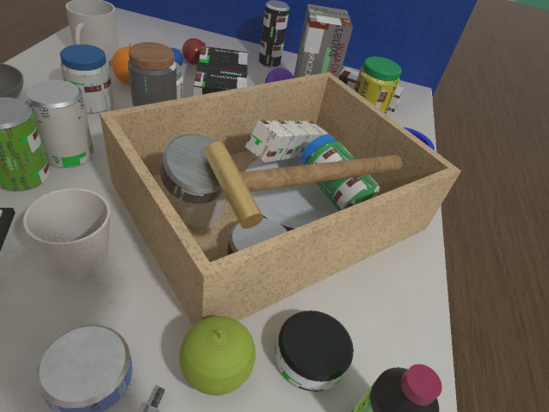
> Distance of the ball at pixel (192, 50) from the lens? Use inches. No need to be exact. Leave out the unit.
36
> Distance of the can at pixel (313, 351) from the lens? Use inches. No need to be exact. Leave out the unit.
17
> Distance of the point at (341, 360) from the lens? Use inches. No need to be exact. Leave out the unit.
17
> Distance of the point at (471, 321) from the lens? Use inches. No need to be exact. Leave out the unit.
51
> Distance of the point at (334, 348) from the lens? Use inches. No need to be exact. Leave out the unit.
17
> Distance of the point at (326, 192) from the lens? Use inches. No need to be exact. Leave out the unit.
24
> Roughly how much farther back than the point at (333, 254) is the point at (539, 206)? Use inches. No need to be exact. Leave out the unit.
50
